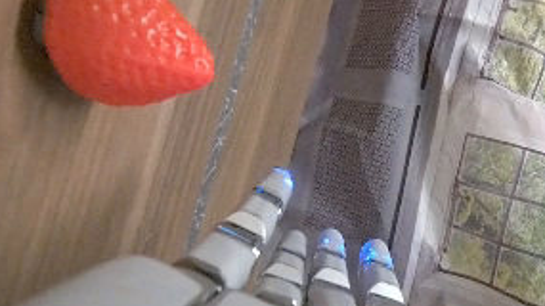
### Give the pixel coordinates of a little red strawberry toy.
[121, 33]

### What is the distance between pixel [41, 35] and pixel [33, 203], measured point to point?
0.054 meters.

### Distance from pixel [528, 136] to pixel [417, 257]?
0.193 meters.

